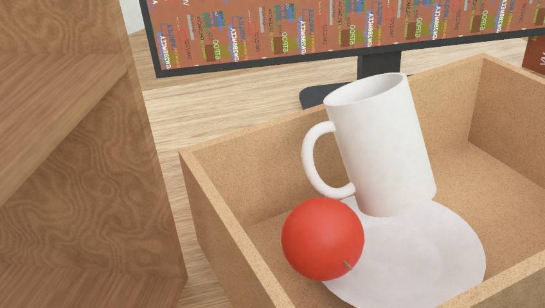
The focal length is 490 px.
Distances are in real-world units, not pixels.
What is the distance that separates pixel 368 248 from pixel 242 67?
0.975 feet

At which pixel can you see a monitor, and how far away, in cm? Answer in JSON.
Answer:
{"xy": [322, 33], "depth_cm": 63.5}

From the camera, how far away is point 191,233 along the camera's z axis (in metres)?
0.534

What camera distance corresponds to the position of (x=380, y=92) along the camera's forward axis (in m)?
0.452

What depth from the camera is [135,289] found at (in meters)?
0.459

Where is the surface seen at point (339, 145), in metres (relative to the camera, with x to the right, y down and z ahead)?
(0.059, -0.008, 0.429)

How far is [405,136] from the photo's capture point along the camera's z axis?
402mm

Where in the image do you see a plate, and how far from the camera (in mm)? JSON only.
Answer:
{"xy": [412, 260], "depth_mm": 472}

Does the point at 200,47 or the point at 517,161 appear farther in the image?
the point at 200,47

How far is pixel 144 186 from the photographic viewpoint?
0.403 metres

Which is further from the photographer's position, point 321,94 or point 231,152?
point 321,94

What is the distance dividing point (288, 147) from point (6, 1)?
0.278m

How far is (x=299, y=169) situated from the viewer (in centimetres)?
52.3

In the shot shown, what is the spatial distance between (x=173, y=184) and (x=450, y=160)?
1.132 feet

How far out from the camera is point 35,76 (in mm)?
314

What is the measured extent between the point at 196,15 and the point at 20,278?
1.162ft

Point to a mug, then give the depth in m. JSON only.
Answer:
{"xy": [375, 146], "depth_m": 0.401}

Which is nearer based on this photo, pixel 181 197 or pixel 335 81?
pixel 181 197

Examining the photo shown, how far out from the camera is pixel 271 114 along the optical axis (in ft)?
2.398

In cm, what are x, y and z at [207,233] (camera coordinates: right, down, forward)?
(-6.0, 7.4, 45.0)
